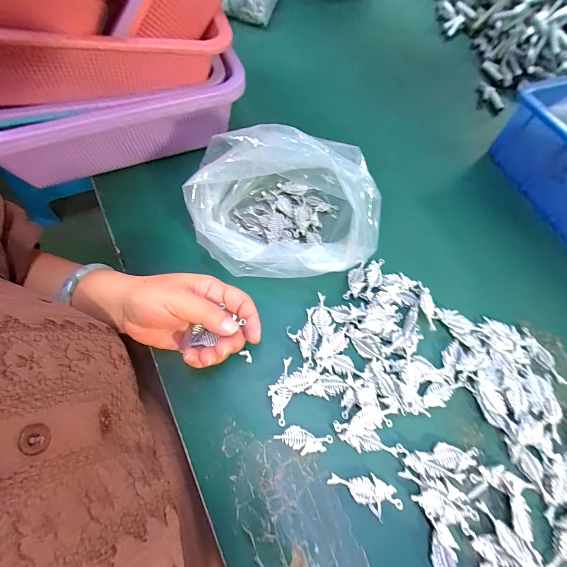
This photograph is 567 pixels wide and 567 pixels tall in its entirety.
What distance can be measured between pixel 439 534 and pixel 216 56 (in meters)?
0.46

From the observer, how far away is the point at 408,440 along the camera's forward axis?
0.26m

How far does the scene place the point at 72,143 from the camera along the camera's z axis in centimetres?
29.6

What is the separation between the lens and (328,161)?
232mm

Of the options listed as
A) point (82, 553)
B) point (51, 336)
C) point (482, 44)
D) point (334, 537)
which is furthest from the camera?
point (482, 44)

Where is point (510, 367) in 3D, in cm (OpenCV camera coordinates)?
(21.7, 8.0, 28.5)

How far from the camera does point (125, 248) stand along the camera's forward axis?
0.34m

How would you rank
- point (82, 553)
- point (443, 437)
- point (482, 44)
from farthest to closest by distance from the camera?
point (482, 44) > point (443, 437) > point (82, 553)

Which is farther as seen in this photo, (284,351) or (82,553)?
(284,351)

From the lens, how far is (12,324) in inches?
6.85

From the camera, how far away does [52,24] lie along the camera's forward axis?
0.22m

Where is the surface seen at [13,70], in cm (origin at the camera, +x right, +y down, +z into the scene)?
(-22.4, -17.7, 24.8)

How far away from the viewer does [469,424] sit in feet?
0.89

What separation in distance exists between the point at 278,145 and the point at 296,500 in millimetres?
283

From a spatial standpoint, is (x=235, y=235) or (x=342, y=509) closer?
(x=342, y=509)

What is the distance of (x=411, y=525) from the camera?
233mm

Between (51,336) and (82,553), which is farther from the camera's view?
(51,336)

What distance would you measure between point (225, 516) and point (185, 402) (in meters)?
0.09

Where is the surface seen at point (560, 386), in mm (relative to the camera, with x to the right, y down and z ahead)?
(266, 99, 286)

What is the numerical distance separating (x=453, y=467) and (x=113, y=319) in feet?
1.03

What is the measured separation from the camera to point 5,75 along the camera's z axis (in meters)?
0.25

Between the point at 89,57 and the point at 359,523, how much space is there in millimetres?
439

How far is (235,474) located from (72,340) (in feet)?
0.54
